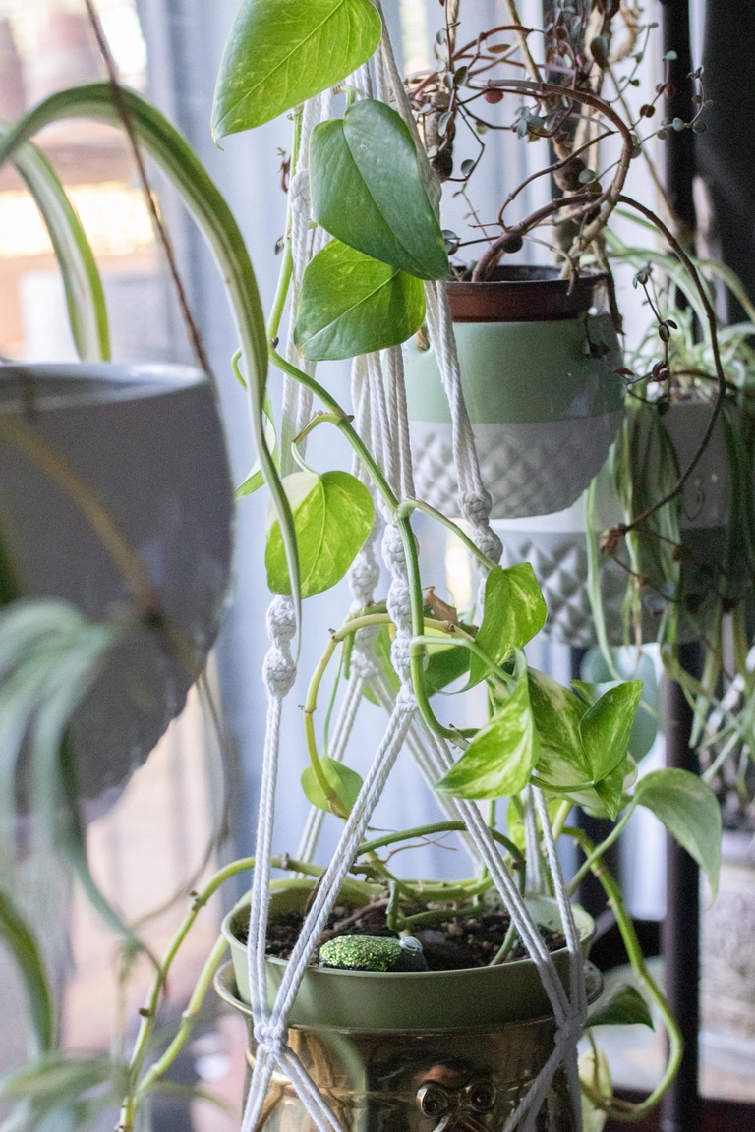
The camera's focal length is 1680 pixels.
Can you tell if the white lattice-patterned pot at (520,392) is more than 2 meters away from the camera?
no
